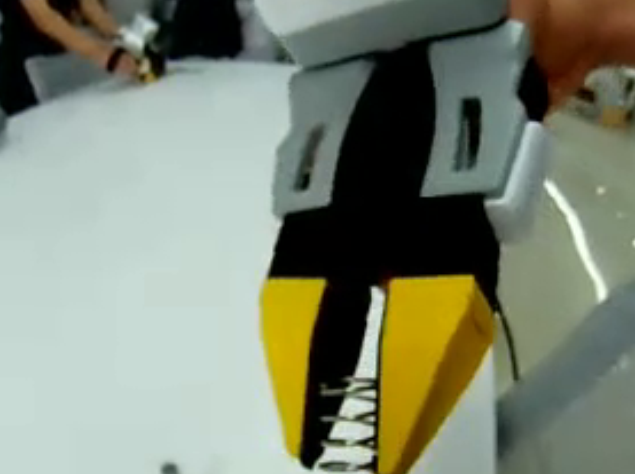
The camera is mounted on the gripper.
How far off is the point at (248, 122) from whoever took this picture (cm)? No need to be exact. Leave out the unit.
103
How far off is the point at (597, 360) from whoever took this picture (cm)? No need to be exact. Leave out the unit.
30
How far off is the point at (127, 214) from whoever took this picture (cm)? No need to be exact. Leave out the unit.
64
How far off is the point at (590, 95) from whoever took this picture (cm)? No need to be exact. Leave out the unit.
482
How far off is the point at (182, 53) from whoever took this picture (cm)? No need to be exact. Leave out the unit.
225
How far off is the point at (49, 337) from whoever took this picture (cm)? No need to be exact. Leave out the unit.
41
